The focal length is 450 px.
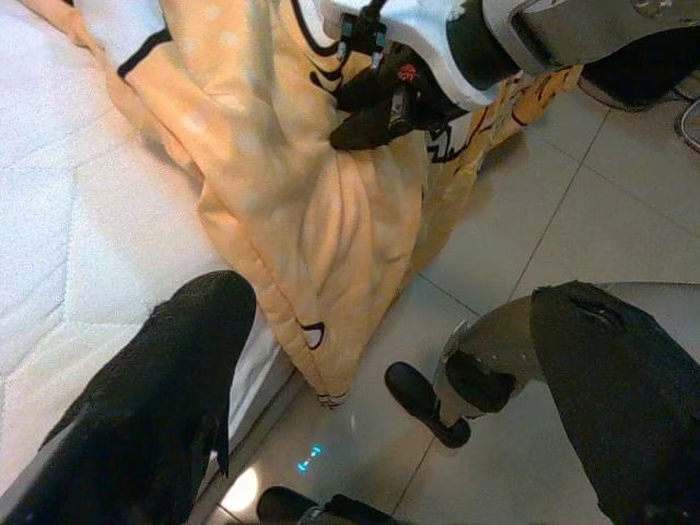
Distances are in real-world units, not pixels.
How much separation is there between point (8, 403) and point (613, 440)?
0.791 feet

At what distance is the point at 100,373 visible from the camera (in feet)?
0.213

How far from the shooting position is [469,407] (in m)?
0.511

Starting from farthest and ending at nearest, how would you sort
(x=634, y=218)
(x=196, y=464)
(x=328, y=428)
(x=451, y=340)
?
(x=634, y=218), (x=328, y=428), (x=451, y=340), (x=196, y=464)

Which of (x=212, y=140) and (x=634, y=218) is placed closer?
(x=212, y=140)

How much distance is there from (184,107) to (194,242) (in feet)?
0.243

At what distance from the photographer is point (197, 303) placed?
81 mm

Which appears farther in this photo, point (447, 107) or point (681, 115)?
point (681, 115)

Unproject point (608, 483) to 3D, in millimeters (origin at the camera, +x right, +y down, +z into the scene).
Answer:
(40, 34, 70)

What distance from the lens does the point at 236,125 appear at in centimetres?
22.3

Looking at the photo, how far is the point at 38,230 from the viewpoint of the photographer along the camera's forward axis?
223 millimetres

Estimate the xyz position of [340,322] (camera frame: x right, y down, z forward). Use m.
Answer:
(-0.010, 0.043, 0.348)

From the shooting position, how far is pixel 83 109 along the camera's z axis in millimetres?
252

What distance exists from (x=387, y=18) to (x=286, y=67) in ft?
0.365

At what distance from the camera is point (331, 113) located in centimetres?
31.5

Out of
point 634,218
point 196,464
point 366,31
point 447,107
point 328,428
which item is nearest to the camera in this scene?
point 196,464

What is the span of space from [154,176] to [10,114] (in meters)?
0.083

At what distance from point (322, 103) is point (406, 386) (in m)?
0.570

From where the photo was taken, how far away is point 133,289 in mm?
232

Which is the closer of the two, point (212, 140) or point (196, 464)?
point (196, 464)

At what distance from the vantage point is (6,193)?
22.5 cm

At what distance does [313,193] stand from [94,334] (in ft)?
0.472

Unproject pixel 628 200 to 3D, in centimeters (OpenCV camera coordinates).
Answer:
(67.7, -16.5, 108.4)
